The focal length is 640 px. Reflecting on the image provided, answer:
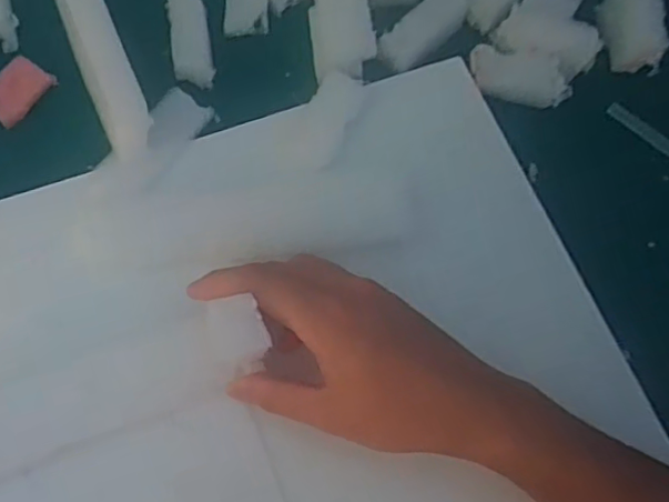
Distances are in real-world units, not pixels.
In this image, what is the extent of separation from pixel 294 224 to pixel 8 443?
0.198 m

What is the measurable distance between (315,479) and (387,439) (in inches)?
2.10

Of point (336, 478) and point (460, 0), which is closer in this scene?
point (336, 478)

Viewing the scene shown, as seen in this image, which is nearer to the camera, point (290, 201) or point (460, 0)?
point (290, 201)

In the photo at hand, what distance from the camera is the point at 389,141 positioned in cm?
40.6

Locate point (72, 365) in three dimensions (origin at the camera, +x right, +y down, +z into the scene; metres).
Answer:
(-0.141, 0.061, 0.323)

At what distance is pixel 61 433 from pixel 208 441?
0.078 m

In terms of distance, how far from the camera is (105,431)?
1.029 ft

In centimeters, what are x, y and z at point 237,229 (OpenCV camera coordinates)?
(-5.7, -1.2, 36.6)

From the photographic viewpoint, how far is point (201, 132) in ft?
1.280

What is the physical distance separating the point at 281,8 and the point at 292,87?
61 mm

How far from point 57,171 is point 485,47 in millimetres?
279

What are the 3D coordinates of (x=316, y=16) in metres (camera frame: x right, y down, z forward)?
(-0.015, -0.146, 0.432)

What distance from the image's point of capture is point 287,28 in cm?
43.4

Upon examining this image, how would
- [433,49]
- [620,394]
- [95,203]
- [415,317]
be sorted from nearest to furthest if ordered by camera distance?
[415,317]
[95,203]
[620,394]
[433,49]

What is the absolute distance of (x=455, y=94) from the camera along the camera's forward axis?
432 mm

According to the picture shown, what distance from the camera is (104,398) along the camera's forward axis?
31.9cm

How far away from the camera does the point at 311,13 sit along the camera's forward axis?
1.422 feet

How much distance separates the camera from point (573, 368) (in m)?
0.411

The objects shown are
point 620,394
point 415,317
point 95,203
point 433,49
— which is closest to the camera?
point 415,317

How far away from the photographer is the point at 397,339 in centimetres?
29.8

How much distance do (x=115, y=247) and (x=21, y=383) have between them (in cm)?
9.1
